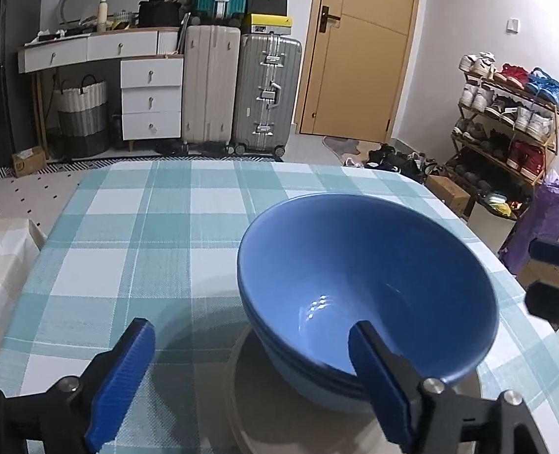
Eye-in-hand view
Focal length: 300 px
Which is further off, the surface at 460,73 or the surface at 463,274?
The surface at 460,73.
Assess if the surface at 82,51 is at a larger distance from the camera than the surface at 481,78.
No.
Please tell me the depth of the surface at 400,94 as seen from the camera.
2.36m.
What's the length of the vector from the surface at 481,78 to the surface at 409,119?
1.09m.
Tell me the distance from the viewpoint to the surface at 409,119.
2.42m.
